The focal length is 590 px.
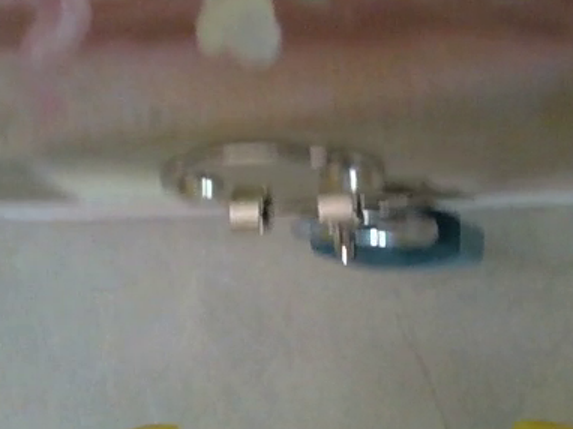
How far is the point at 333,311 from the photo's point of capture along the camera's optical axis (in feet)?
0.441

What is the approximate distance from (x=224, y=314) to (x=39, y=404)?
65 mm

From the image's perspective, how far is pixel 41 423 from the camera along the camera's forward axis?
0.552 ft

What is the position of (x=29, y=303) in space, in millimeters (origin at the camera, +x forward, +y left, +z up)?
(174, 74, -26)

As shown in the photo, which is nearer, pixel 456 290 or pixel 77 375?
pixel 456 290

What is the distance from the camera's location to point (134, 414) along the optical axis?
0.510ft

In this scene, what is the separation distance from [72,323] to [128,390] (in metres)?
0.026

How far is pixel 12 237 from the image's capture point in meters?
0.179

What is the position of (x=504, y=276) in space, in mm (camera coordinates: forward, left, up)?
(119, -45, -13)

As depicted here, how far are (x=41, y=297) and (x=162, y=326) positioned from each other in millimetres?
42

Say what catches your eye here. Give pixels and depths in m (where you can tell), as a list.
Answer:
- pale marbled tabletop [341,350]: 0.133 m
- shiny metal clasp [267,183]

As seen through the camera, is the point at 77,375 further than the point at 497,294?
Yes

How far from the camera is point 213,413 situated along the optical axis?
0.145 meters

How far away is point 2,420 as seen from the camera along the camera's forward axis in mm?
175

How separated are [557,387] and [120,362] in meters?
0.108

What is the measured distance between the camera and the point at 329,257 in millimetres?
135

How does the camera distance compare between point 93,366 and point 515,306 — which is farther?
point 93,366

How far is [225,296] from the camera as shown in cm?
14.7
